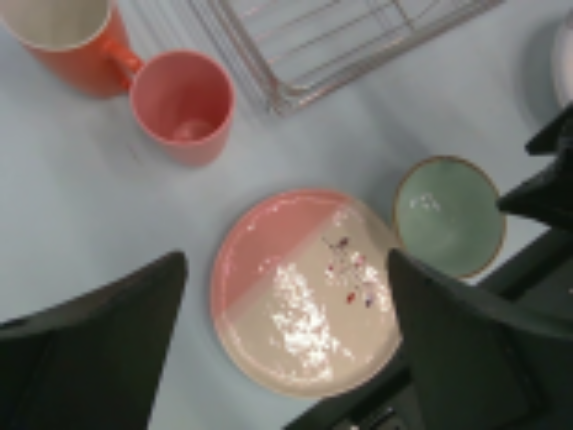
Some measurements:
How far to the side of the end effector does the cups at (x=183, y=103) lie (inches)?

left: 3.8

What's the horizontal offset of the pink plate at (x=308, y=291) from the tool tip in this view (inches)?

right: 0.9

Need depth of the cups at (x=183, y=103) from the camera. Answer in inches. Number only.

13.0

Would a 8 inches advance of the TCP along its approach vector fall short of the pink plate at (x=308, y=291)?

no

